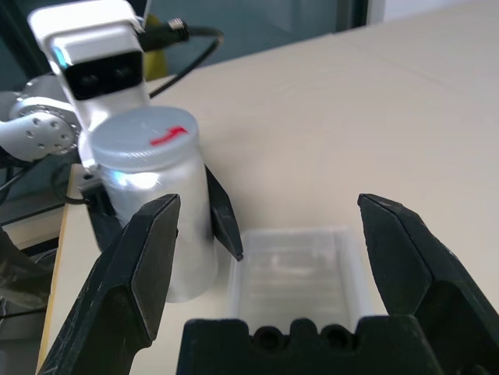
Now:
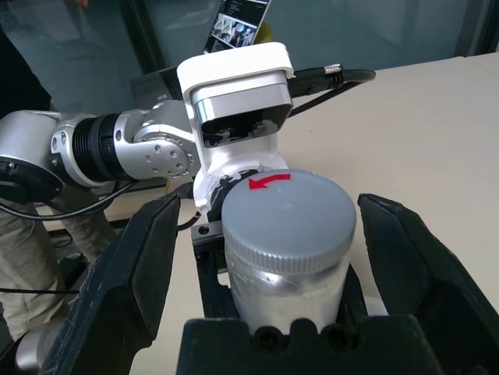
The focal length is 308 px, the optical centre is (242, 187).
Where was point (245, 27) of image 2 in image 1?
hidden
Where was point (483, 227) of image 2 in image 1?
[354, 165]
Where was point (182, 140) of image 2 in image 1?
[62, 111]
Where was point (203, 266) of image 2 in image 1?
[94, 208]
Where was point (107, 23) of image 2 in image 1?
out of view
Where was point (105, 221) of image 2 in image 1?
[15, 249]
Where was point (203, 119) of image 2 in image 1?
[64, 68]
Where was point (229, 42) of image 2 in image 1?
hidden
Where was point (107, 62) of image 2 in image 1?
out of view
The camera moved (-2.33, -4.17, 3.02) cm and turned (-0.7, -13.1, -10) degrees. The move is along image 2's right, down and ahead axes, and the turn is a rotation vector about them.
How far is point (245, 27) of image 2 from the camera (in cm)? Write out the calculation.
In image 1: hidden, so can't triangulate
Depth ~ 59.3 cm
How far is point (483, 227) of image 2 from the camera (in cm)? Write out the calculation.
In image 1: (354, 165)
Lens distortion: too large to triangulate
Depth ~ 31.7 cm
